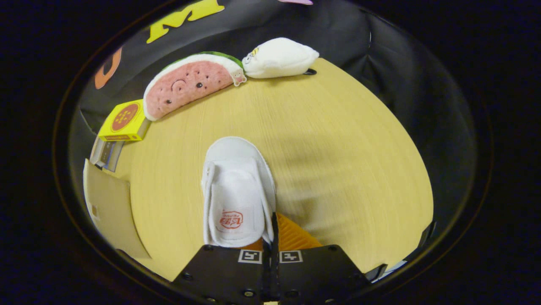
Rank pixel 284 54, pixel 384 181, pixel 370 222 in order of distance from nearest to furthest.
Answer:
1. pixel 370 222
2. pixel 384 181
3. pixel 284 54

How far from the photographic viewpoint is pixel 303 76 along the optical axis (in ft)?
1.089

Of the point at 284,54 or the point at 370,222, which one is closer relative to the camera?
the point at 370,222

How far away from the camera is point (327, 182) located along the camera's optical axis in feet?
0.575

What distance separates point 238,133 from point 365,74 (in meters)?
0.782

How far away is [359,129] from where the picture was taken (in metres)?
0.221

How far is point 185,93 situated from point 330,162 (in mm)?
359

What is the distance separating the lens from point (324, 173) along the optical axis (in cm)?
18.3

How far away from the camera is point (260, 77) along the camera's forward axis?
0.307 metres

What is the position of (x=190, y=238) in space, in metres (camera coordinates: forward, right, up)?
(0.140, -0.132, -0.149)

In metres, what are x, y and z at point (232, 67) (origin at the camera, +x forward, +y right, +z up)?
(0.257, -0.104, 0.251)

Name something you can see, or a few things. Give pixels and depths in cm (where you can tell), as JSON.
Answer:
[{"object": "white plush", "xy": [279, 57], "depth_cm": 23.7}, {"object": "grey box", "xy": [106, 153]}, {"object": "watermelon-slice plush", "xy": [190, 84], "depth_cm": 23.6}, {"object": "yellow carton", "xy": [124, 120]}, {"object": "white shoe", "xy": [236, 190]}, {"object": "wooden table", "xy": [338, 148], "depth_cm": 20.2}]

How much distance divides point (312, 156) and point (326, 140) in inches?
1.76

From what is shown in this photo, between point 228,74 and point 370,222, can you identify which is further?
point 228,74

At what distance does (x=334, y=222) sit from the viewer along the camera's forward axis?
0.147 m

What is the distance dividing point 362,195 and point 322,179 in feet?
0.229

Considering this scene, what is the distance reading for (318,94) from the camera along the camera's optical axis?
0.922 feet

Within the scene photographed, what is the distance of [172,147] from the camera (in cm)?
22.7
